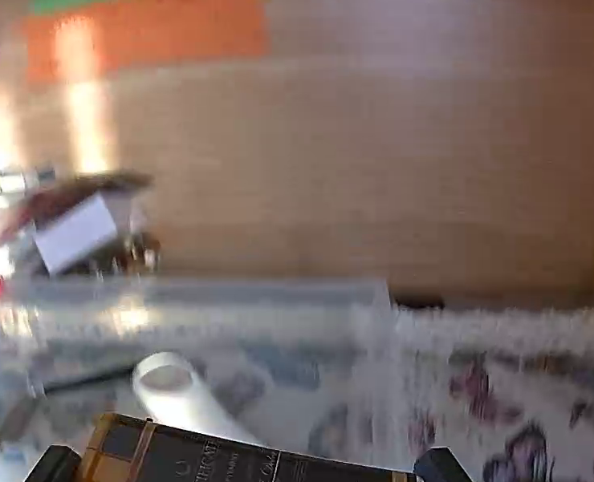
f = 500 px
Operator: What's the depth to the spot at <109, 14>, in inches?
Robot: Around 13.9 in
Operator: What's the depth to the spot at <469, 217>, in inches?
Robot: Around 15.8 in
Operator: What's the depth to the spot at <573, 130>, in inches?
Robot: Around 14.1 in
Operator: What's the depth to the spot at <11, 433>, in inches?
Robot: Around 10.3 in
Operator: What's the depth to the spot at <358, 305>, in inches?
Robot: Around 11.6 in
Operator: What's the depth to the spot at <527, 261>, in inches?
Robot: Around 16.2 in
